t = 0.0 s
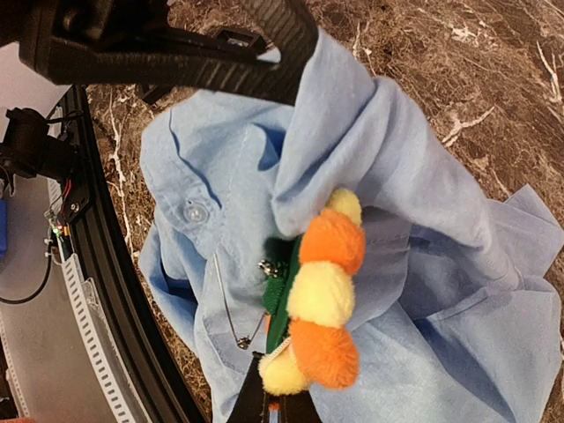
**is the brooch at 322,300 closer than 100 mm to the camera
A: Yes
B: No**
A: Yes

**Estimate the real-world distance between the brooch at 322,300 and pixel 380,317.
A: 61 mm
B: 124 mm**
B: 124 mm

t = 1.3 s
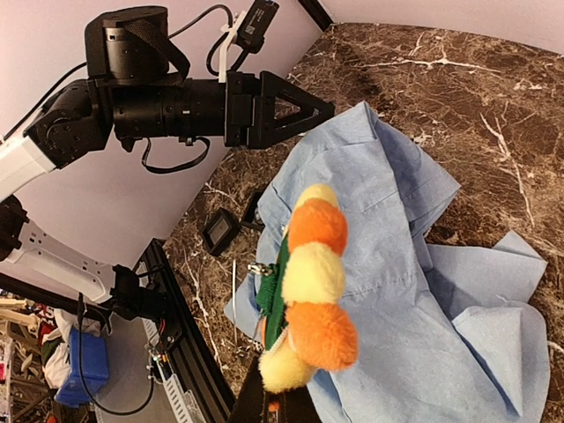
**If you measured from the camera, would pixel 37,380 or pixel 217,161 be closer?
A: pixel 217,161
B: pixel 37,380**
A: pixel 217,161

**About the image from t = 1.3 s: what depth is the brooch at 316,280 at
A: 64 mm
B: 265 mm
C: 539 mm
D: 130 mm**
A: 64 mm

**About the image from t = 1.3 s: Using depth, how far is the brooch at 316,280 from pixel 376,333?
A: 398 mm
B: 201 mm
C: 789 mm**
B: 201 mm

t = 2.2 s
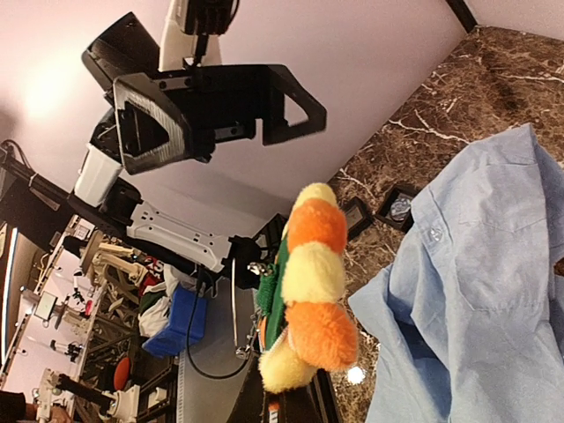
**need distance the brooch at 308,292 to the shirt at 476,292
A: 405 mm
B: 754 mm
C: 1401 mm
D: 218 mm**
D: 218 mm

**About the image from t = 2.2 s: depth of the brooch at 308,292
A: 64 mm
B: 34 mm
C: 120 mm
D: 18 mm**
A: 64 mm

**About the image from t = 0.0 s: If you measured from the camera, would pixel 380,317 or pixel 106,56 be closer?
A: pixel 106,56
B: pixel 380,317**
A: pixel 106,56

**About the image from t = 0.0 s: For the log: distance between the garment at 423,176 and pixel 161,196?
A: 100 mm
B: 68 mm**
A: 100 mm

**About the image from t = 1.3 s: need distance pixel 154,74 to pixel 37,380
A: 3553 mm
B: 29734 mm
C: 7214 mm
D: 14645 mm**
A: 3553 mm

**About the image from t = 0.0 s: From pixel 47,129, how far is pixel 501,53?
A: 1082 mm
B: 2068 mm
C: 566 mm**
C: 566 mm

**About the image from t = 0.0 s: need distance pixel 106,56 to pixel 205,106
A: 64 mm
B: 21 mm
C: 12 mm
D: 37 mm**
D: 37 mm

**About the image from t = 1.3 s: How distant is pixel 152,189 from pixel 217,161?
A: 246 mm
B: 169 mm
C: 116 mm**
B: 169 mm

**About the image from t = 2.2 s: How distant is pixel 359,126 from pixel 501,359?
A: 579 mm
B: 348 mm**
A: 579 mm

